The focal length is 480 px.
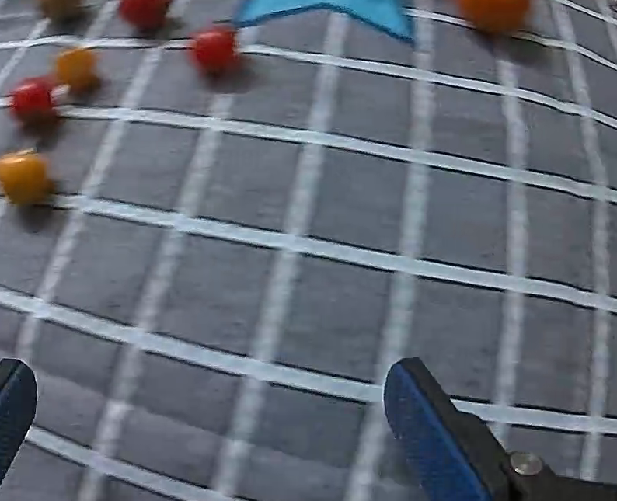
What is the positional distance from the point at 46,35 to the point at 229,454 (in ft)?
0.71

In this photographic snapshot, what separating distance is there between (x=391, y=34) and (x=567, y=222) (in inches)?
4.33

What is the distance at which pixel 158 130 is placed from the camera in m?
0.18

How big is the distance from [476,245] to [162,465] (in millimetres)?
124

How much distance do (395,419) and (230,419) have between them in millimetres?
51

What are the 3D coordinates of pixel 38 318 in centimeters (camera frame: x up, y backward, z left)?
(-2.4, -14.5, 9.2)

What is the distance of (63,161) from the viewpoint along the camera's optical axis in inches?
6.73

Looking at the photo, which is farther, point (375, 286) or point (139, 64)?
point (139, 64)

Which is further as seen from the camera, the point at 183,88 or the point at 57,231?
the point at 183,88

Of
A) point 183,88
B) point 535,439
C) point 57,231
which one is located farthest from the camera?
point 183,88

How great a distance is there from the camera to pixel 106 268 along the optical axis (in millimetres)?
154

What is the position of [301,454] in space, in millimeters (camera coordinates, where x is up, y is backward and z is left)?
(-60, -132, 0)

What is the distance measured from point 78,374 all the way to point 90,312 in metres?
0.02

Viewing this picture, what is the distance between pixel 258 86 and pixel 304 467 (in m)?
0.14

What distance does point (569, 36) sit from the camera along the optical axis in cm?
20.2

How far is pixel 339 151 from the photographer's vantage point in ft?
0.57

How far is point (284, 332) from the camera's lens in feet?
0.48

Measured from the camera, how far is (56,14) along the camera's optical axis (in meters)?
0.20

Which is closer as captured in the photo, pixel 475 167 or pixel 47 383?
pixel 47 383

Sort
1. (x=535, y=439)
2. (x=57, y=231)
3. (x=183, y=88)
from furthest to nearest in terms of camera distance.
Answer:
(x=183, y=88) > (x=57, y=231) > (x=535, y=439)

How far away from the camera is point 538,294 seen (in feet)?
0.50

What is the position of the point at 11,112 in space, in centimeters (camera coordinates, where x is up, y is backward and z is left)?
(6.0, -16.8, 12.4)

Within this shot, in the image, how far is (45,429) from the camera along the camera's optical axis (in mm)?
131
